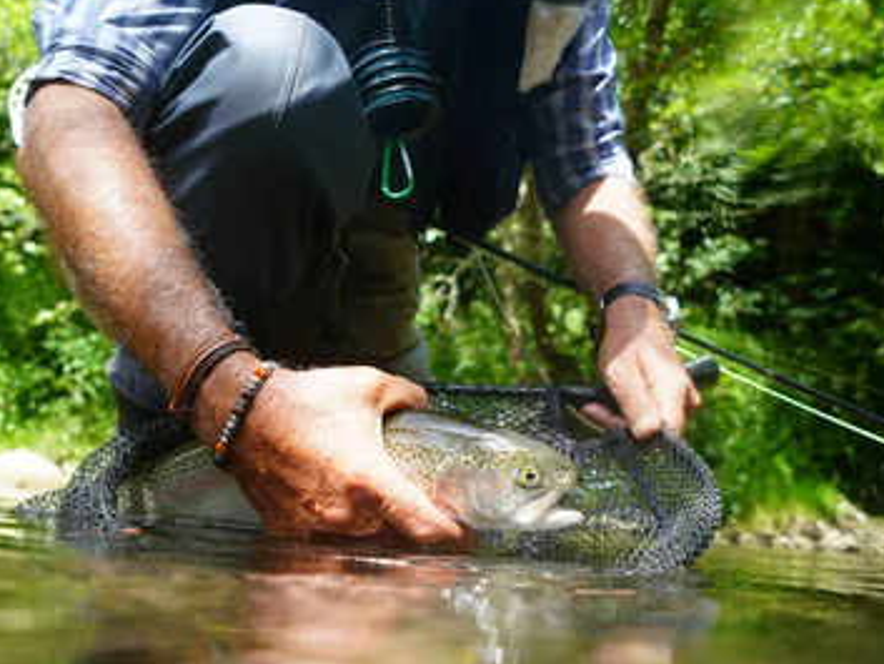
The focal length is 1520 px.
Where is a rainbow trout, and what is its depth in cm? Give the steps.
Location: (409, 442)
Edges: (23, 507), (574, 472)
Apparent span = √((574 − 23)² + (507 − 472)²) = 552 px
True span ≈ 32.9 cm
Distance from the camera = focal length × true span / apparent span = 1520 × 32.9 / 552 = 90.6 cm
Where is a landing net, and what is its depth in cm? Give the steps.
Location: (609, 492)
Edges: (28, 502), (719, 492)
Apparent span = √((719 − 28)² + (502 − 492)²) = 691 px
True span ≈ 42.3 cm
Distance from the camera = focal length × true span / apparent span = 1520 × 42.3 / 691 = 93.0 cm
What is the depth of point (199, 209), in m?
1.006
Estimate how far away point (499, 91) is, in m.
1.192
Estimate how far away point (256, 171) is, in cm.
99.7
